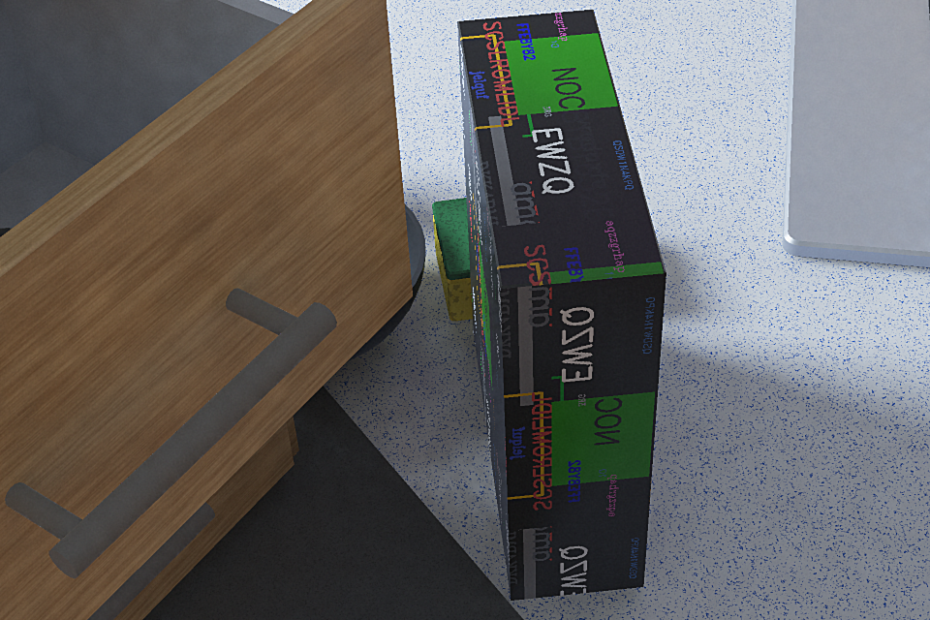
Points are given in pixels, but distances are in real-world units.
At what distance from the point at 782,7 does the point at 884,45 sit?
0.086 m

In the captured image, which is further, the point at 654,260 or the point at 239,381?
the point at 654,260

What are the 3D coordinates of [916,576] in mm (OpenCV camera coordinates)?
(211, 125, 713)

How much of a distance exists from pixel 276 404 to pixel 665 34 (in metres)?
0.565

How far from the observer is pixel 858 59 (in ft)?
3.220

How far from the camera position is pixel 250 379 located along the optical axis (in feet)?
1.543

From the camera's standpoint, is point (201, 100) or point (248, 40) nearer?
point (201, 100)

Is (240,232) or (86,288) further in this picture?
(240,232)

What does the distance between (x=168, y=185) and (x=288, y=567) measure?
1.051ft

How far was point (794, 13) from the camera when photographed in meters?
1.022

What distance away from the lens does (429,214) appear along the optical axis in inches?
35.80

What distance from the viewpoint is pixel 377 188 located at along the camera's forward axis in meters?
0.552

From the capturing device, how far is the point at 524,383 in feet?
1.992

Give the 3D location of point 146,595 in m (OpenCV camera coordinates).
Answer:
(-0.144, 0.129, 0.692)

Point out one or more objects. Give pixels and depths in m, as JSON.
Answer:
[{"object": "box", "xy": [561, 301], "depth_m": 0.577}]

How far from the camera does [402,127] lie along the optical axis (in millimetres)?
970

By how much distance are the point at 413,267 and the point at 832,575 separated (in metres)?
0.273

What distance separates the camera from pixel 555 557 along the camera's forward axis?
69.1 cm
